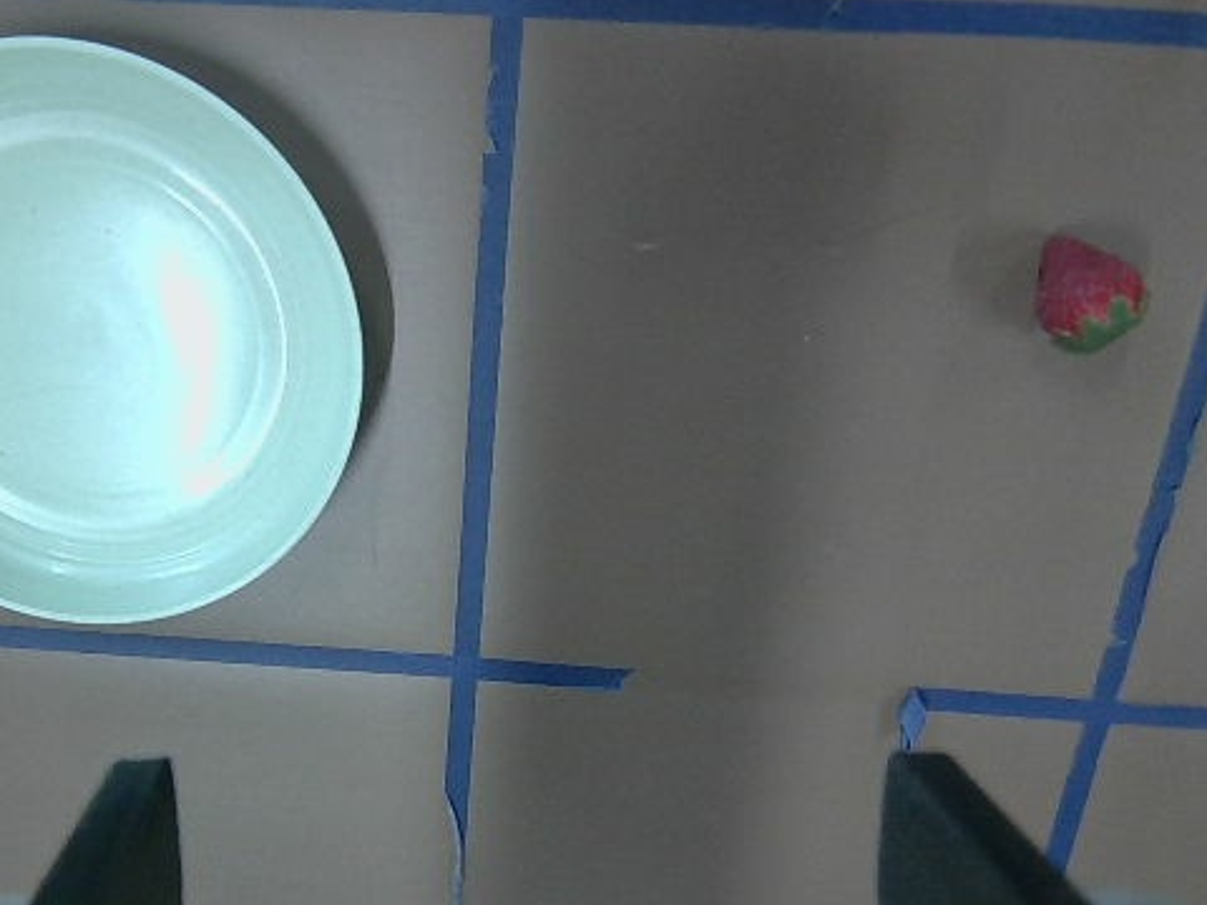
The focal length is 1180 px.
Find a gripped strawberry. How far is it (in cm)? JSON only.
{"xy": [1090, 290], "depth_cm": 35.6}
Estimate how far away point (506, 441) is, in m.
0.41
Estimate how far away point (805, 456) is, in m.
0.41
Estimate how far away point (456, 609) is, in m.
0.44
